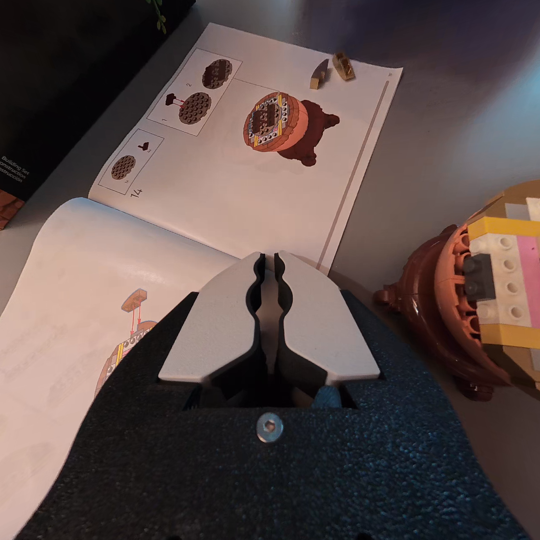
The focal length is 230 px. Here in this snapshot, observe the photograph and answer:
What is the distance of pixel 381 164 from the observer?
0.163 metres

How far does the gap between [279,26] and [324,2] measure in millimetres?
51

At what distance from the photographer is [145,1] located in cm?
17.5

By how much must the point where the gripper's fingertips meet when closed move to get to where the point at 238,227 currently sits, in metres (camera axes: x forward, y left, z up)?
(0.010, 0.022, 0.020)

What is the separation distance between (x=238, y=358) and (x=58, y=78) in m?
0.217

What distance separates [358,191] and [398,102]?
0.088 m

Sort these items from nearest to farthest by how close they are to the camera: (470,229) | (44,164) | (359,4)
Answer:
(470,229) → (44,164) → (359,4)

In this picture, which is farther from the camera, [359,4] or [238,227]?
[359,4]

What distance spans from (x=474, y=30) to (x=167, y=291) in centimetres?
32.9

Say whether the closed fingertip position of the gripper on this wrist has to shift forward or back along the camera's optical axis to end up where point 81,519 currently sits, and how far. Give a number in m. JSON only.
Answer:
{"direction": "back", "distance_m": 0.106}

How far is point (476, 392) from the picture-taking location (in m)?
0.111

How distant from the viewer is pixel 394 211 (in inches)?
6.05

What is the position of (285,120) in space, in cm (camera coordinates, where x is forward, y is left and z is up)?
(17.7, -1.2, 11.7)

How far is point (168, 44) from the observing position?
0.203 m

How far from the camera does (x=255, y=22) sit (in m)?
0.207

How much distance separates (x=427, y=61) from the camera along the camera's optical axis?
0.188m

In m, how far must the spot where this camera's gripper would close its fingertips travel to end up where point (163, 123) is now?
0.141

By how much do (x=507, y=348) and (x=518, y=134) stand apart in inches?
7.47

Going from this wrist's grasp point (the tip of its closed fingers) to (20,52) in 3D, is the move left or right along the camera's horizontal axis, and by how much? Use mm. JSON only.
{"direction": "left", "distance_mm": 143}

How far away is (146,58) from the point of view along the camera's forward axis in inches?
7.67

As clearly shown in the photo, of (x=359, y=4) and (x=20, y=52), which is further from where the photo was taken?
(x=359, y=4)

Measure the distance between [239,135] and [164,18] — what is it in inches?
5.19

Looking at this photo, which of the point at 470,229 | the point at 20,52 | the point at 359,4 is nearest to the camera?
the point at 470,229

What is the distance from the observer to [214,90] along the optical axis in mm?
187

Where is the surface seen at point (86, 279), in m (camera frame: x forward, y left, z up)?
(0.140, 0.113, -0.006)

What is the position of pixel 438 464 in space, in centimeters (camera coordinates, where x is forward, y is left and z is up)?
(4.7, -3.5, -4.0)
